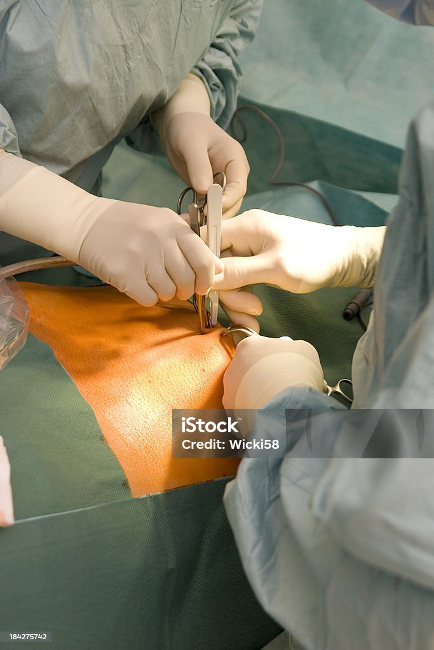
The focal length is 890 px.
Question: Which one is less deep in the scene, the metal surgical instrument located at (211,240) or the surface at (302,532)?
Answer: The surface at (302,532).

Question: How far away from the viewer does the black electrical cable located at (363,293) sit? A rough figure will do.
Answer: 0.91m.

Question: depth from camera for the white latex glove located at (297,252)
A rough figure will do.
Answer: 0.81m.

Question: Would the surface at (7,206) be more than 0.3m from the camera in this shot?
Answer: Yep.

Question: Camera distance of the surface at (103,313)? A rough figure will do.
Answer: 0.80m.

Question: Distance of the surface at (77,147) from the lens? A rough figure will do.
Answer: 0.85m.

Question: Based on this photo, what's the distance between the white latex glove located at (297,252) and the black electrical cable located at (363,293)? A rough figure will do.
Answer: 0.13m.

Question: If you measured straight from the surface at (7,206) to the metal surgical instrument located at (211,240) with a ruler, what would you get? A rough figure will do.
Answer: 0.18m.

